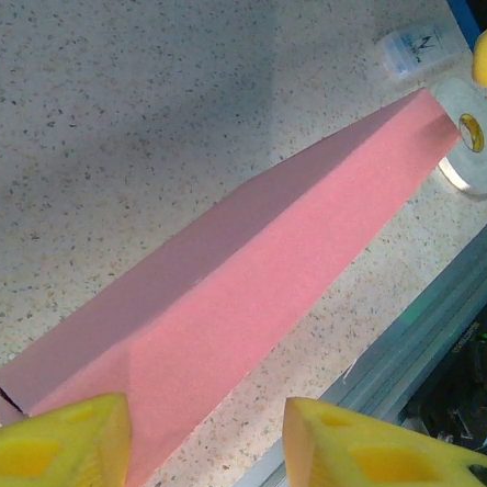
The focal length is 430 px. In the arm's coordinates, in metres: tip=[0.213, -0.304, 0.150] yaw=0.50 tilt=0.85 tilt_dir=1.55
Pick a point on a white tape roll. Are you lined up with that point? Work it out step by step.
White tape roll: at (475, 165)
Where the gripper would land, going straight down: (181, 414)
Offset right in the picture ≈ 0.373 m
Offset up in the picture ≈ 0.204 m
Picture right, in the arm's axes = (cos(yaw), sin(yaw)) = (cos(0.50), sin(0.50)) = (0.878, 0.479)
Picture up, in the arm's axes = (-sin(yaw), cos(yaw)) = (-0.479, 0.878)
Move = offset right · picture right + offset up · picture up = 0.373 · (0.878, 0.479) + 0.204 · (-0.479, 0.878) = (0.230, 0.358) m
New position = tip + move = (0.213, -0.304) + (0.230, 0.358) = (0.443, 0.054) m
Length of the move = √(0.230² + 0.358²) = 0.426 m
Lined up (within 0.02 m)? 0.426 ≥ 0.02, so no
